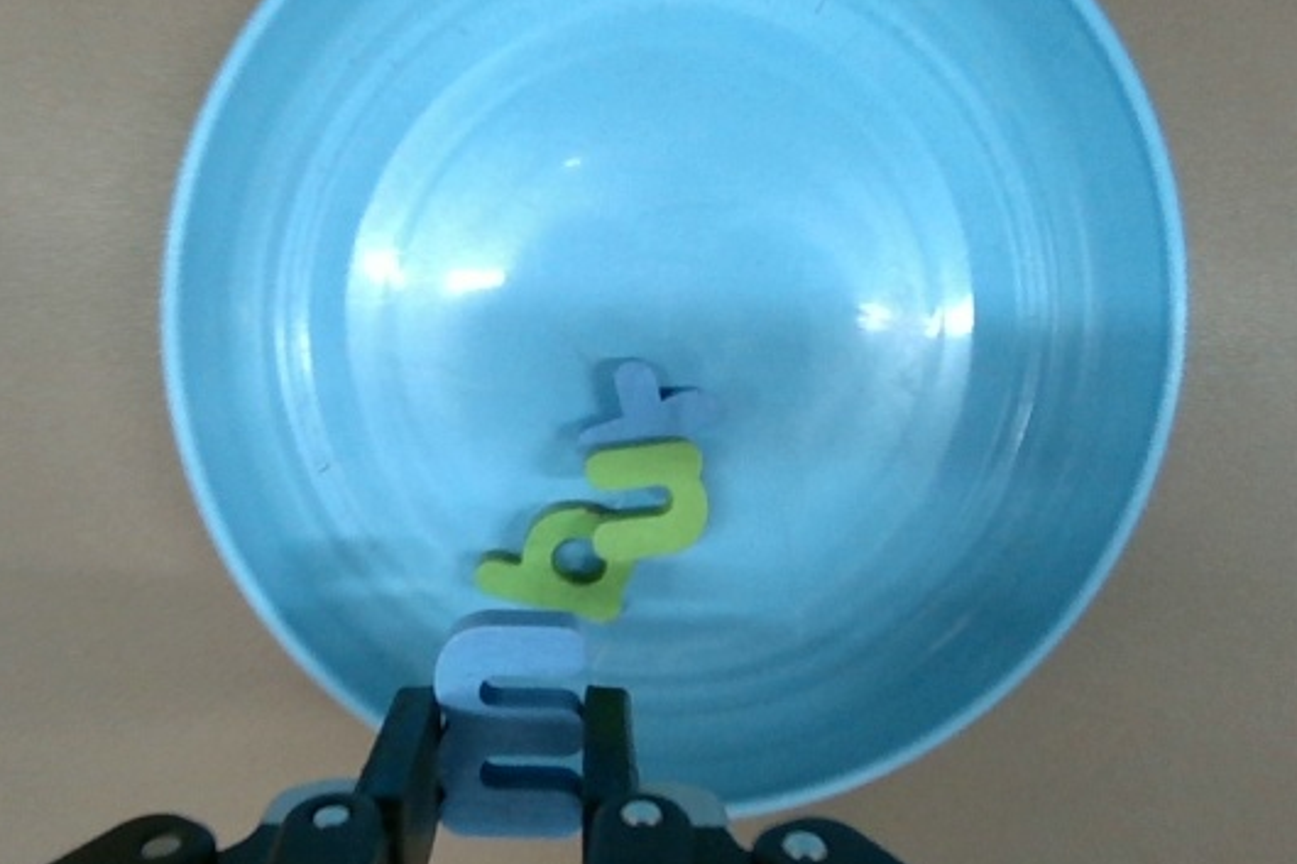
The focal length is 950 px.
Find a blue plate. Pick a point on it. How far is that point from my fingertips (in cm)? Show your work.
Where the fingertips would meet: at (508, 780), depth: about 16.4 cm
Blue plate: at (747, 106), depth: about 20.2 cm
Ahead = object depth - fingertip depth = 20.2 - 16.4 = 3.8 cm
Right of the fingertips: about 4.9 cm
Down from the fingertips: about -12.9 cm
Distance = sqrt(ahead^2 + right^2 + down^2) = sqrt(3.8^2 + 4.9^2 + (-12.9)^2) = 14.3 cm
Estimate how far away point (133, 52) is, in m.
0.20
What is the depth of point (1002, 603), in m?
0.20
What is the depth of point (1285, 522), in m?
0.22
